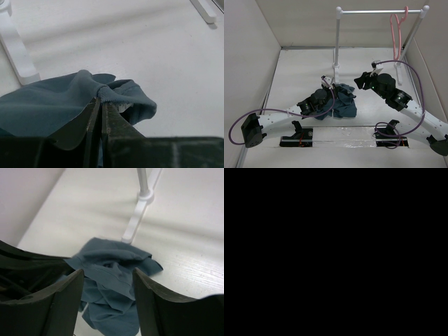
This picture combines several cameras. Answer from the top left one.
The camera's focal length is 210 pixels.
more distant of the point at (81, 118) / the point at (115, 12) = The point at (115, 12).
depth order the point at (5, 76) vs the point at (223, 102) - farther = The point at (223, 102).
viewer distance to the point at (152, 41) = 48 cm.
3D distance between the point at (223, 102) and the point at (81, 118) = 44 cm.
